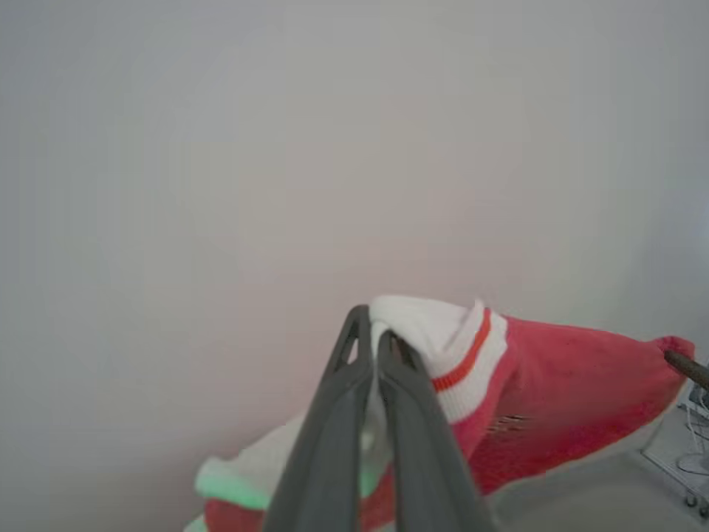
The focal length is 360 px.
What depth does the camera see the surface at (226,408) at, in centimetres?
27
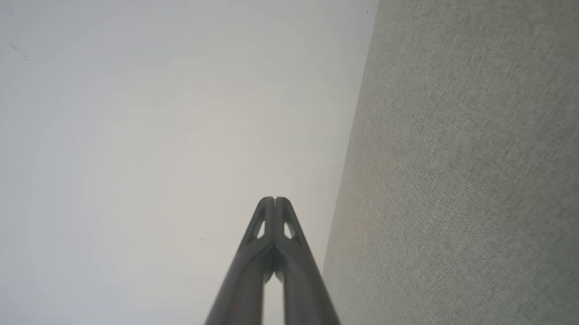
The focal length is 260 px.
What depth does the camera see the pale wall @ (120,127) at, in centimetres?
46
